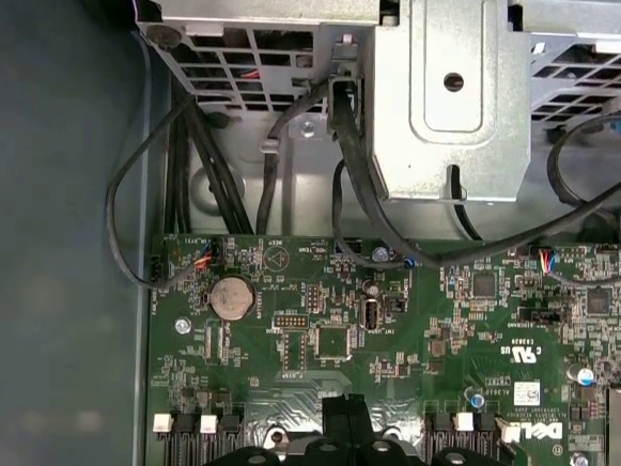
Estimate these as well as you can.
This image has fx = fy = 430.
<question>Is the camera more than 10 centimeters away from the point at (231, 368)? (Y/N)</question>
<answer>Y</answer>
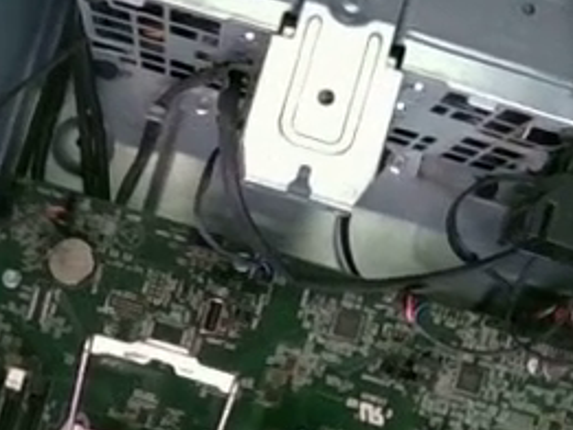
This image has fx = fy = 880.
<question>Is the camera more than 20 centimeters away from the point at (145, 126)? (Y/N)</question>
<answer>Y</answer>
